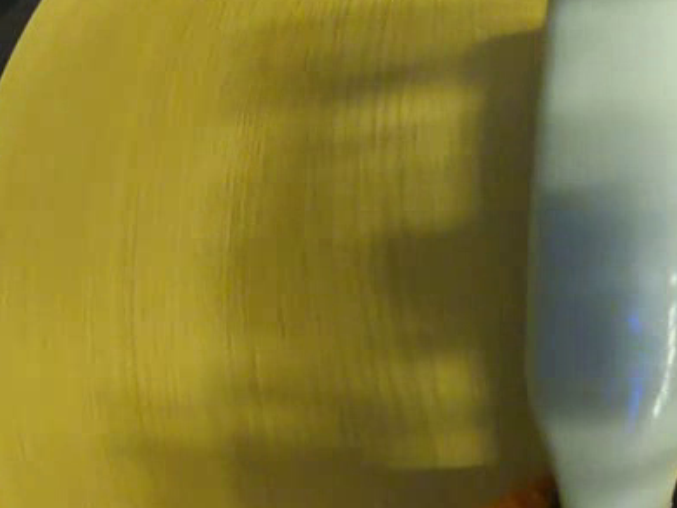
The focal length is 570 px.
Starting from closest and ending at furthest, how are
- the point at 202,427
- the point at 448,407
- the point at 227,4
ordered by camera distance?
the point at 448,407
the point at 202,427
the point at 227,4

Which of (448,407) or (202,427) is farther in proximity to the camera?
(202,427)

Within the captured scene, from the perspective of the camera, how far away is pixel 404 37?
199mm

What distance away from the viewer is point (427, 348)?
16.6 centimetres

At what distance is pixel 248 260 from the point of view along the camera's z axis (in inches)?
8.02

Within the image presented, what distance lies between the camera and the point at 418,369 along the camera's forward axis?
0.544ft

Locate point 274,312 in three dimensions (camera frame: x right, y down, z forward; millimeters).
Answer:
(-23, 22, 194)

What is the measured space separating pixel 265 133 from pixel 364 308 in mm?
88

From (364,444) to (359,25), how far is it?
0.570 feet

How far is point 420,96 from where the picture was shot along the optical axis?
0.189 metres

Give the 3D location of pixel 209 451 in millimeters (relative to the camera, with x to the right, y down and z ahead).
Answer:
(-56, 80, 197)

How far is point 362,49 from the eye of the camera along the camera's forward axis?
0.674 ft

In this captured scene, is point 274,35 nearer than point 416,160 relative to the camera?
No

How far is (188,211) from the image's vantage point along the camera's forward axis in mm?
223

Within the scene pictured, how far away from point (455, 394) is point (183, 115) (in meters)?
0.174

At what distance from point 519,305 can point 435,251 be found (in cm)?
3.3

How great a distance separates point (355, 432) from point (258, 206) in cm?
9.5

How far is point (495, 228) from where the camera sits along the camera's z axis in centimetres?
16.6

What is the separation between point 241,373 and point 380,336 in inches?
2.24

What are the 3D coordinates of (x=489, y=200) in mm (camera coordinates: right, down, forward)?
(47, -19, 168)

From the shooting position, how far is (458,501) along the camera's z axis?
0.498 ft

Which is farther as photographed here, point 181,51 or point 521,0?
point 181,51

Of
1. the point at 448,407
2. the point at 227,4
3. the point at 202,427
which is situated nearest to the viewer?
the point at 448,407
